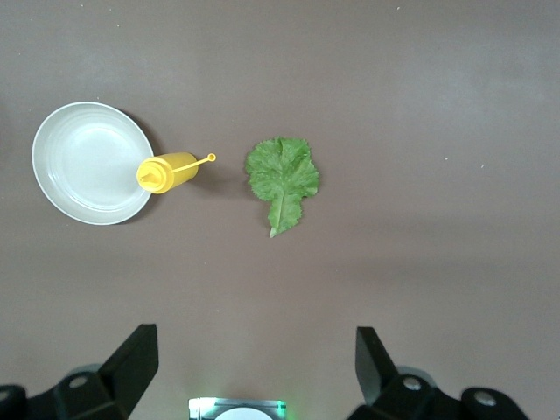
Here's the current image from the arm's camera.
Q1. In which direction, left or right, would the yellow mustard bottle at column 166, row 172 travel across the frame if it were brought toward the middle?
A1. right

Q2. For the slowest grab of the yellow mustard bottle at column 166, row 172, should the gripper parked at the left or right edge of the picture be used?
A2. right

